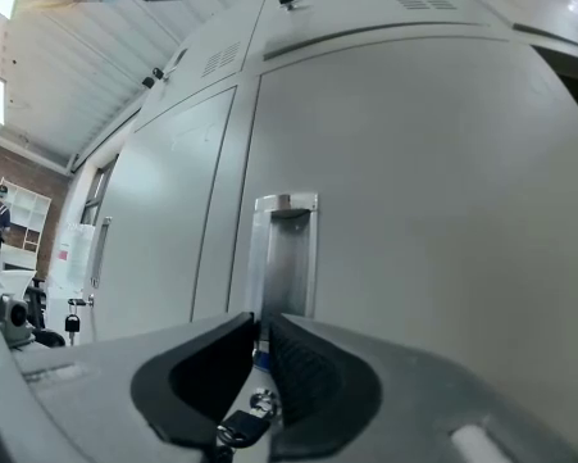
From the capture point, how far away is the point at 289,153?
0.430 ft

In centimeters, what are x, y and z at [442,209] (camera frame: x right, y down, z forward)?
(8.1, -1.0, 8.9)

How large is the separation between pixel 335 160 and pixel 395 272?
0.073 m

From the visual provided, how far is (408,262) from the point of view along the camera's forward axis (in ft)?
0.298

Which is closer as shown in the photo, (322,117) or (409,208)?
(409,208)

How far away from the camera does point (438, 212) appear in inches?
3.54

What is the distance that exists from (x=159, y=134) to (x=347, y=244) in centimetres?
28.9

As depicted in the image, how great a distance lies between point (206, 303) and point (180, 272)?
0.126 feet

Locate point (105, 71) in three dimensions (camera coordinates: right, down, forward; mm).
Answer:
(-1881, -1675, 1090)

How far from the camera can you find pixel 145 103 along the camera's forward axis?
30.7cm

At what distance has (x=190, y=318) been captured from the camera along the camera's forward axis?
12.9 cm

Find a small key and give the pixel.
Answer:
[240,427]

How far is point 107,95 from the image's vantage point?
4.564 feet

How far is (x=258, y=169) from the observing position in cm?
13.7

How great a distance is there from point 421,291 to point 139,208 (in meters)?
0.271

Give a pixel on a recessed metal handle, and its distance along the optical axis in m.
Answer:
(285, 252), 0.113 m

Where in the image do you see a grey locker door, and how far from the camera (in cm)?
[429, 184], 9.4 cm

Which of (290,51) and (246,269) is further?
(290,51)

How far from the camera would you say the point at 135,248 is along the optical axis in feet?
0.577
